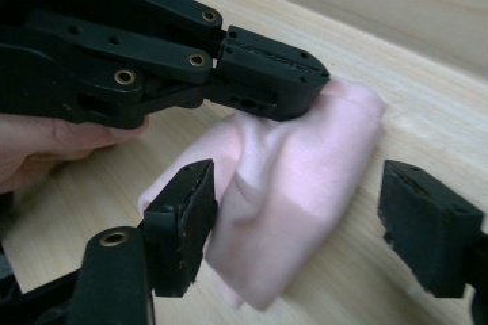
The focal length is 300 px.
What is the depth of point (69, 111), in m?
0.088
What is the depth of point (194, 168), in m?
0.086
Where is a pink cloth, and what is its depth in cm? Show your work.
Location: (290, 163)
Endpoints: (223, 119), (332, 228)
Size in the image = sqrt((332 - 223)**2 + (228 - 119)**2) = 154 px
Actual size ~ 5.3 cm
Distance from the camera = focal length * actual size / size in the image = 300 * 5.3 / 154 = 10.3 cm
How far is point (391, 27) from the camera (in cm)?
14.0
